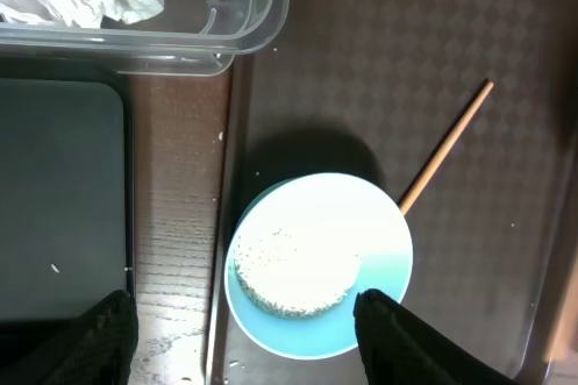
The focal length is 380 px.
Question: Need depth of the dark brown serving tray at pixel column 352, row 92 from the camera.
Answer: About 26.0 cm.

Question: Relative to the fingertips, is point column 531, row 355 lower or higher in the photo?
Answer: Point column 531, row 355 is lower in the photo.

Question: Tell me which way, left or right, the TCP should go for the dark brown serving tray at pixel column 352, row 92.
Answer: Right for the dark brown serving tray at pixel column 352, row 92.

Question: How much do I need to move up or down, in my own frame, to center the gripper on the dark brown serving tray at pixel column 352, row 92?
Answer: Nudge it 1.0 cm up.

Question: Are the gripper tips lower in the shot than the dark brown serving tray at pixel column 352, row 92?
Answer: Yes.

